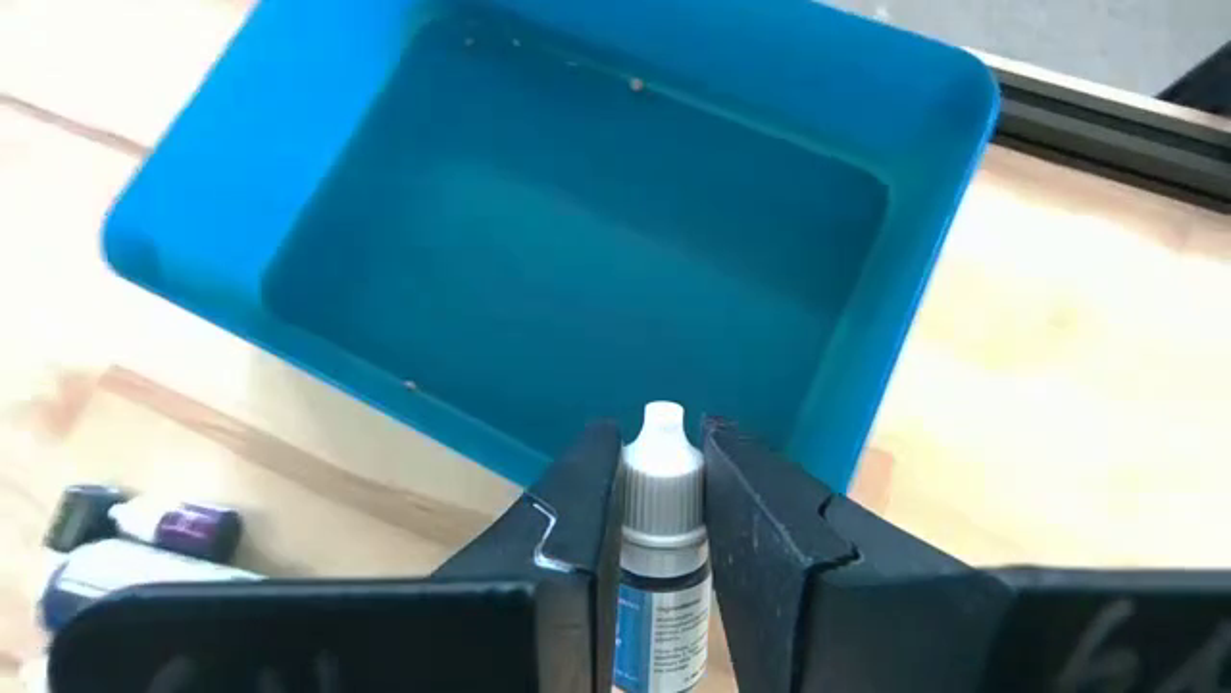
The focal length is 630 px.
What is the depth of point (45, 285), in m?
0.283
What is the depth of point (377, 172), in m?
0.281
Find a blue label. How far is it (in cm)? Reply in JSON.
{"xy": [635, 616], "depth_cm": 10.0}
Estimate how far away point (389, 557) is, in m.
0.241
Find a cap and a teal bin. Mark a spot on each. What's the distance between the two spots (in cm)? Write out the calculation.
Cap: at (664, 482), depth ≈ 9.4 cm
Teal bin: at (549, 212), depth ≈ 26.9 cm
Offset in the image plane ≈ 8.5 cm
Depth offset = 26.9 - 9.4 = 17.5 cm
Distance = √(offset in the image plane² + depth offset²) = √(8.5² + 17.5²) = 19.5 cm
